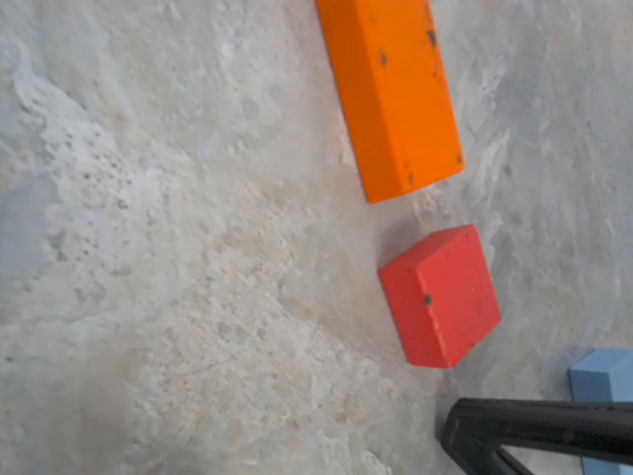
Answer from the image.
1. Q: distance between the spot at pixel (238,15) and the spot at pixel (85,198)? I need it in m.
0.058 metres
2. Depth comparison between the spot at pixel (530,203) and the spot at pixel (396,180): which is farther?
the spot at pixel (530,203)
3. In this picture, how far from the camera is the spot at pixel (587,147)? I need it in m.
0.228 metres
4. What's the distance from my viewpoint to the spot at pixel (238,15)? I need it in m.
0.117 metres
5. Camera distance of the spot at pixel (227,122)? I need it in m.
0.112 metres
